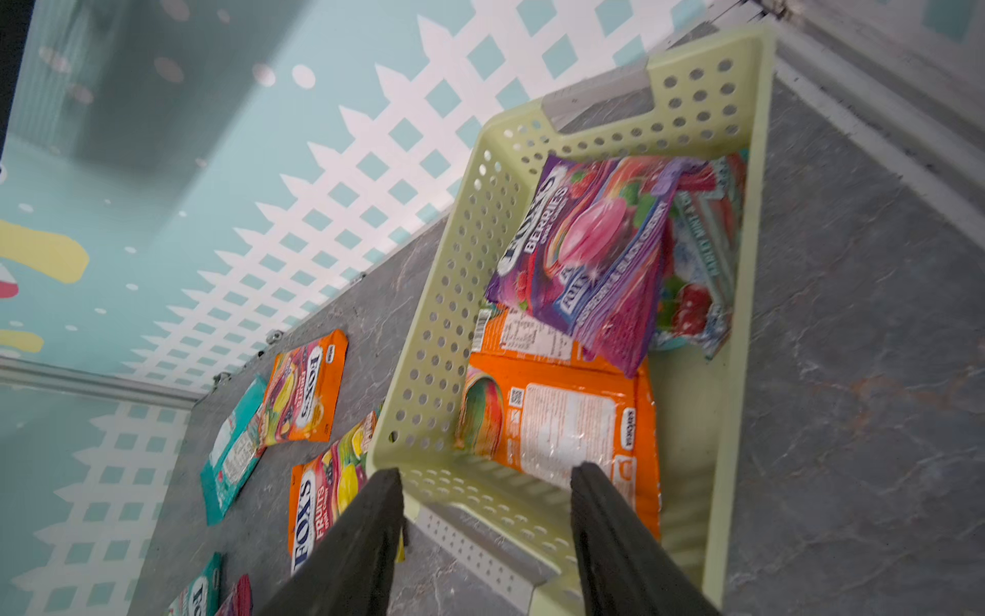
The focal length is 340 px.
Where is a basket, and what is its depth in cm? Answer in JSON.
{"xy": [709, 122], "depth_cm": 23.5}
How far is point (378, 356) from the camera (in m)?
0.431
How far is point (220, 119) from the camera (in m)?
0.370
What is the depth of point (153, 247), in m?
0.486
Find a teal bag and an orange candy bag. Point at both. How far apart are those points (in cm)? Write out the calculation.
Teal bag: pixel (237, 450), depth: about 51.9 cm
Orange candy bag: pixel (555, 411), depth: about 23.1 cm
Offset across the image: about 44.4 cm
Depth offset = 51.9 - 23.1 = 28.8 cm
Straight-line distance = sqrt(offset across the image^2 + depth offset^2) = sqrt(44.4^2 + 28.8^2) = 52.9 cm
